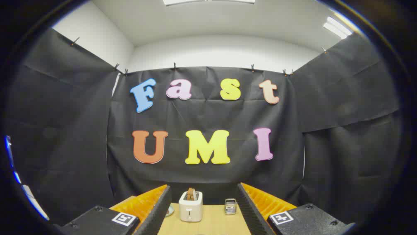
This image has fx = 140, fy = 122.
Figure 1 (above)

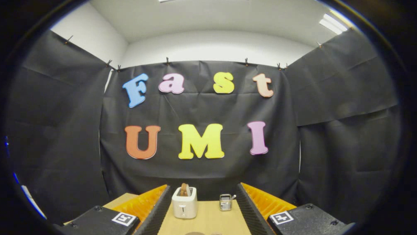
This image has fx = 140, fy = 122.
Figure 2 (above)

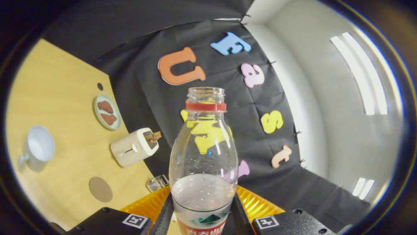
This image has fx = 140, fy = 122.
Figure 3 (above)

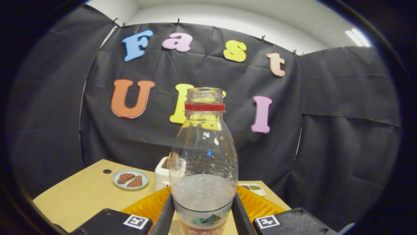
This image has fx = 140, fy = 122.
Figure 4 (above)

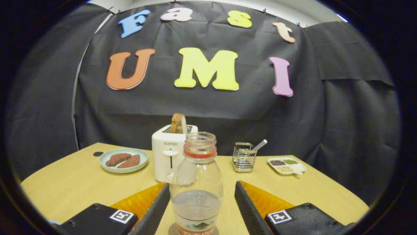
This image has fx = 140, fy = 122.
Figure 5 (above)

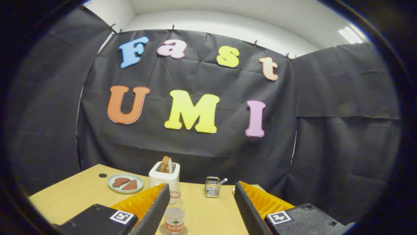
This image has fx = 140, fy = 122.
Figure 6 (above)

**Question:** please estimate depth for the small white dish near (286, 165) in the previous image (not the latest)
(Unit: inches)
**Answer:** 17.6 inches.

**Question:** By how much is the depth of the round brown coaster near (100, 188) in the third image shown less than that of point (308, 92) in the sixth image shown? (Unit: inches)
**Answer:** 27.4 inches.

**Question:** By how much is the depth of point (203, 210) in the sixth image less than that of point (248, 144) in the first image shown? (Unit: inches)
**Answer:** 23.6 inches.

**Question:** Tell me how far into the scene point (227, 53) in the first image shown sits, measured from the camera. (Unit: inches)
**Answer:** 60.8 inches.

